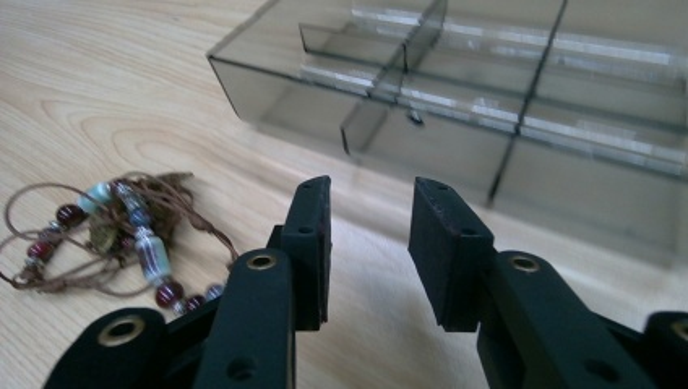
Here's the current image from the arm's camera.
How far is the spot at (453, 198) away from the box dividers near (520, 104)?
10.7 centimetres
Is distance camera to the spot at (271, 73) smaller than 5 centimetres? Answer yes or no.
no
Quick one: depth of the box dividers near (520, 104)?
16.7 centimetres
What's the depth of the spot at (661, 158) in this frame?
14.0 centimetres
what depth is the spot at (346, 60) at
20.4 centimetres
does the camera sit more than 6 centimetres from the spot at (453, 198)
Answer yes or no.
yes
